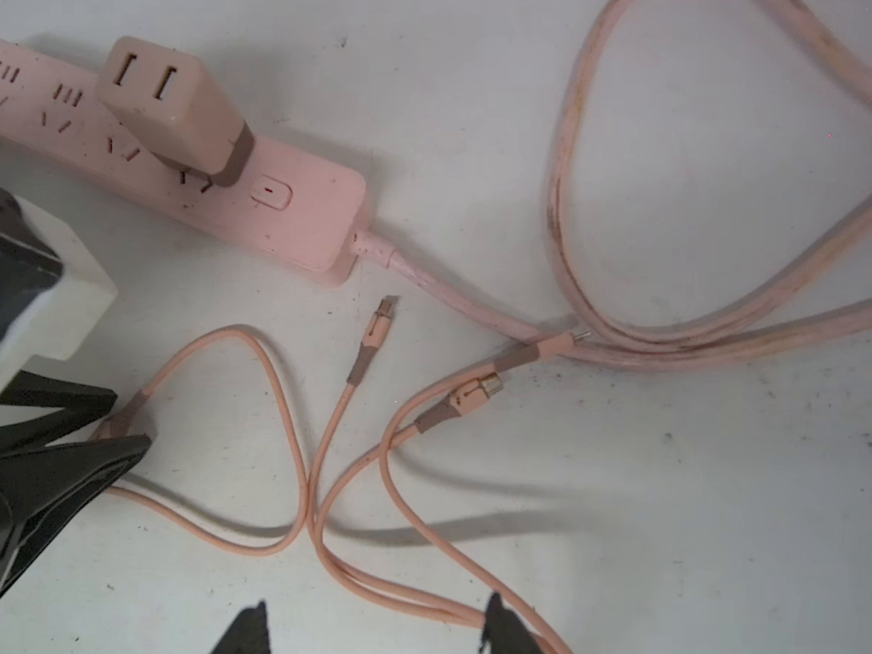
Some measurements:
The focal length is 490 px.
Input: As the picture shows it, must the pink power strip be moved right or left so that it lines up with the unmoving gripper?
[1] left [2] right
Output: [2]
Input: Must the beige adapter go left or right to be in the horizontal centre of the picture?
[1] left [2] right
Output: [2]
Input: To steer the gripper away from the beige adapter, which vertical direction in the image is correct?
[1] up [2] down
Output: [2]
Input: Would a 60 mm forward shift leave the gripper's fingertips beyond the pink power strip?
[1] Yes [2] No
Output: [2]
